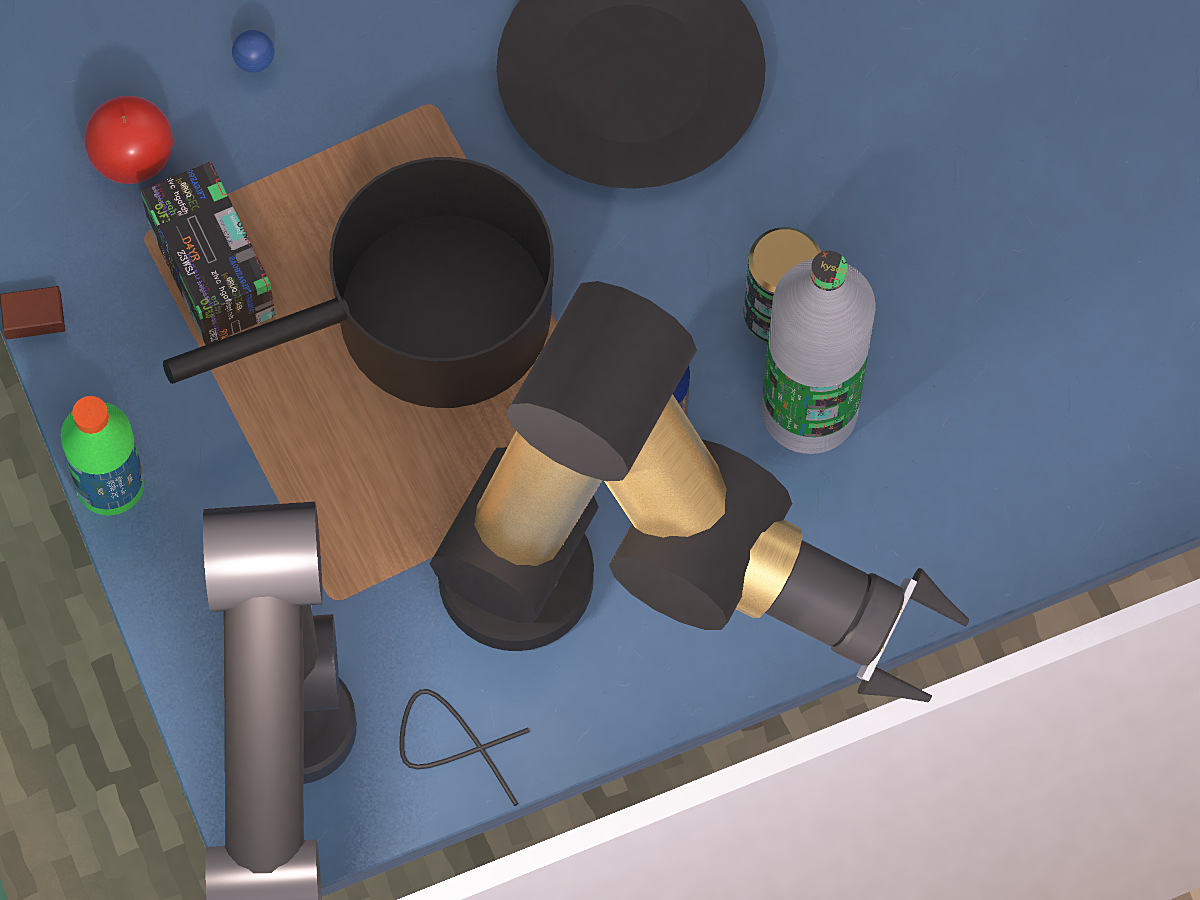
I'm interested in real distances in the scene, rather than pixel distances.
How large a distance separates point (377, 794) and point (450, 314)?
0.460 metres

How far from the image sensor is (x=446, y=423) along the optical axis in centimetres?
376.2

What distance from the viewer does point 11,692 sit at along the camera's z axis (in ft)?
15.254

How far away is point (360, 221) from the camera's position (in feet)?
12.344

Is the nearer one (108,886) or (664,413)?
(664,413)

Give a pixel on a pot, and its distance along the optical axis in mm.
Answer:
(425, 286), 3808 mm

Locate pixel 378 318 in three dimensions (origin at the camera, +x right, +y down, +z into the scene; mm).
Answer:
(-202, -120, 3796)

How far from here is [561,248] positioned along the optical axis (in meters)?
3.828

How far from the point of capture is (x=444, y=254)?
150.40 inches

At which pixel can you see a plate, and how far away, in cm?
(631,85), 388.7 cm

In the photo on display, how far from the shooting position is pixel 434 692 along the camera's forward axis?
3663 millimetres

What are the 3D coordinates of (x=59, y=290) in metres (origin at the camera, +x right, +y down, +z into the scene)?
(-0.492, -0.145, 3.788)

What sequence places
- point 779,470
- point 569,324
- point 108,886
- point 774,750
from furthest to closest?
1. point 108,886
2. point 779,470
3. point 774,750
4. point 569,324

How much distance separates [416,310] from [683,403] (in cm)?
28.5

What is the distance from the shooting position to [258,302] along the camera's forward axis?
375.7 centimetres

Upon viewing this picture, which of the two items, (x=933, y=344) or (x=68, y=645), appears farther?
(x=68, y=645)

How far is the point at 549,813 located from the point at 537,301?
96.2cm

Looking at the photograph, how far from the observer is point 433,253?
3820 mm

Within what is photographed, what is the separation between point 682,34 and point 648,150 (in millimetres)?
127
